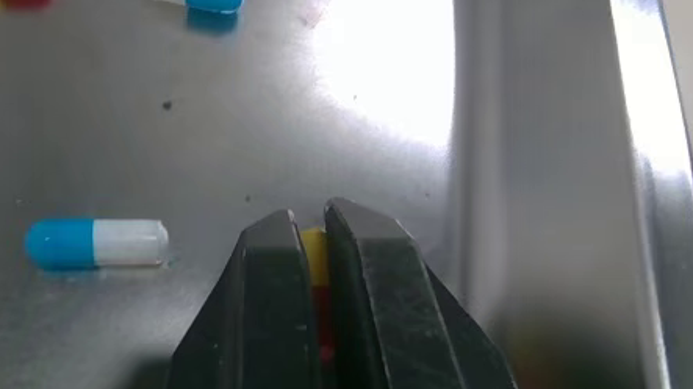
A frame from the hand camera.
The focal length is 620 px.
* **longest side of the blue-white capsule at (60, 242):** 2.2 cm
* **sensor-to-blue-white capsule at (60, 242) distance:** 9.6 cm
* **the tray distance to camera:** 12.5 cm
